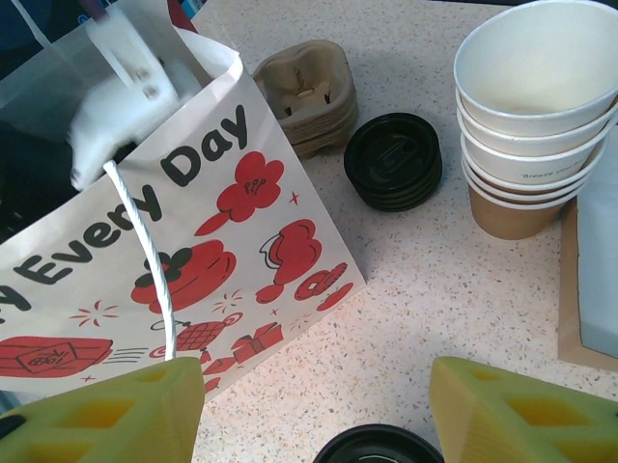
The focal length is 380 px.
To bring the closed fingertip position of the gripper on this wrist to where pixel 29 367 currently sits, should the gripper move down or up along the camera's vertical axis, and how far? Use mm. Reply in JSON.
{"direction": "down", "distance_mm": 36}

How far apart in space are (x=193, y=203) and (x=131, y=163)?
1.39 inches

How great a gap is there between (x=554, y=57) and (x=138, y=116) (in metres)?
0.240

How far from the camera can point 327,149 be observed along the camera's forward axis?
454 millimetres

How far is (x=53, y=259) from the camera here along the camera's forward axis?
160 millimetres

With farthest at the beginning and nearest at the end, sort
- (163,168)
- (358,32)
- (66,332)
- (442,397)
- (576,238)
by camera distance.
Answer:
(358,32) → (576,238) → (66,332) → (163,168) → (442,397)

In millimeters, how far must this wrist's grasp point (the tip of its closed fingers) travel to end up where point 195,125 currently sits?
113

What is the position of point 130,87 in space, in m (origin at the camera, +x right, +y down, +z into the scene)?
(-0.076, -0.063, 0.159)

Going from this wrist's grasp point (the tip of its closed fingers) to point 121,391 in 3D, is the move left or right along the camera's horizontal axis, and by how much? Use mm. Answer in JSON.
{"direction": "left", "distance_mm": 38}

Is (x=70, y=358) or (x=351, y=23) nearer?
(x=70, y=358)

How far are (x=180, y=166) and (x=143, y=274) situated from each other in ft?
0.214

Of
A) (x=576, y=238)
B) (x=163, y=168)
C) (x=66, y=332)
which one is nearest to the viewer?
(x=163, y=168)

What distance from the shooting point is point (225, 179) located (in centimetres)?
18.1

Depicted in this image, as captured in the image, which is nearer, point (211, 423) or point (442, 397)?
point (442, 397)

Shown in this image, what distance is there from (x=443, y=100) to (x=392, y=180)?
14.5 centimetres

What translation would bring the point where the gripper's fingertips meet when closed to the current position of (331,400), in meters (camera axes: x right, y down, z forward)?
(0.017, 0.111, 0.237)

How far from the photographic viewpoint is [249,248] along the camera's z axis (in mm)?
223

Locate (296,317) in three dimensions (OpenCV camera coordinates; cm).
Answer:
(-1.2, 7.2, 32.9)

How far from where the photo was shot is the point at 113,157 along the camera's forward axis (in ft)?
0.492

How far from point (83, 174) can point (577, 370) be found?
348 mm

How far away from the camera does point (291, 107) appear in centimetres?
42.9

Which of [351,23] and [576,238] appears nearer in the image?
[576,238]

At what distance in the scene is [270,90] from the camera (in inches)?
16.36

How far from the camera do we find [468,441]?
0.238 ft

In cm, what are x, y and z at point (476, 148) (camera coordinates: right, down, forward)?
(10.5, -5.5, 23.8)

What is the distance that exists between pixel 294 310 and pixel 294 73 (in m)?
0.261

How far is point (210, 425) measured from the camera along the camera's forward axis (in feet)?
1.160
